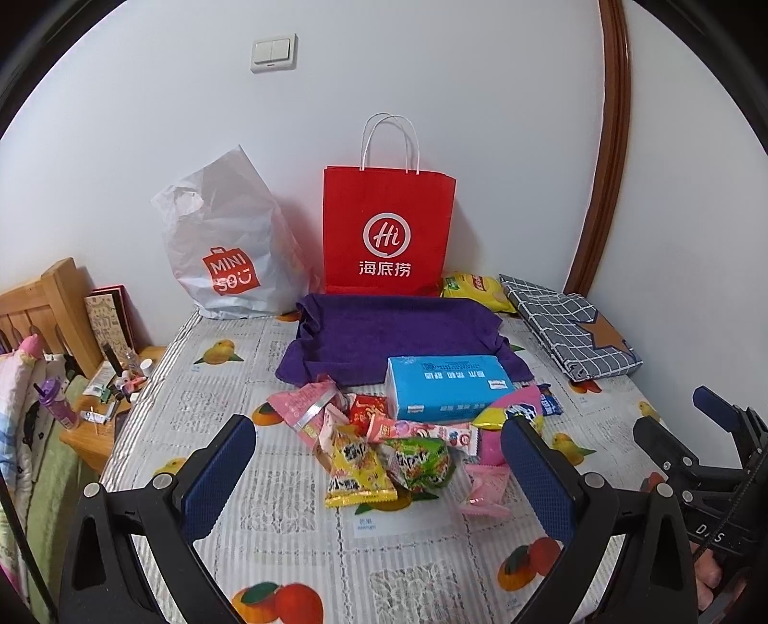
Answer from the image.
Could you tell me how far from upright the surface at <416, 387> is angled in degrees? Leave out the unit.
82
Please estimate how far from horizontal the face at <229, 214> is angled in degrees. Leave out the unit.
84
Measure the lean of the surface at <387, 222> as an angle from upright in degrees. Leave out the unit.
1
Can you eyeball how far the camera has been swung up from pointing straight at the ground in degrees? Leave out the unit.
60
